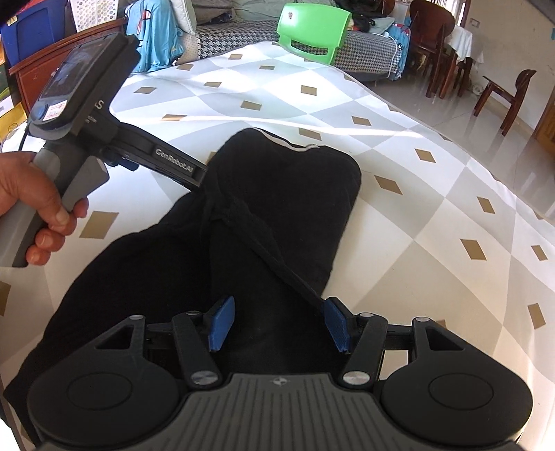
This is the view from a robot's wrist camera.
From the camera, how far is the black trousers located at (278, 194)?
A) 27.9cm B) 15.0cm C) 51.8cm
A) 27.9cm
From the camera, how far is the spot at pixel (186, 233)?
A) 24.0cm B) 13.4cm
A) 24.0cm
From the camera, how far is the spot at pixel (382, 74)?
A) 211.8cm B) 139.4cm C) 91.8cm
B) 139.4cm
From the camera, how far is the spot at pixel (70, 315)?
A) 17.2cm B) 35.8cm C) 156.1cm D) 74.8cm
A) 17.2cm
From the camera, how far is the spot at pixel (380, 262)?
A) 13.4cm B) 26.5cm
B) 26.5cm
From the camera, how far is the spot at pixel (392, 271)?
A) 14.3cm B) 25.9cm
B) 25.9cm
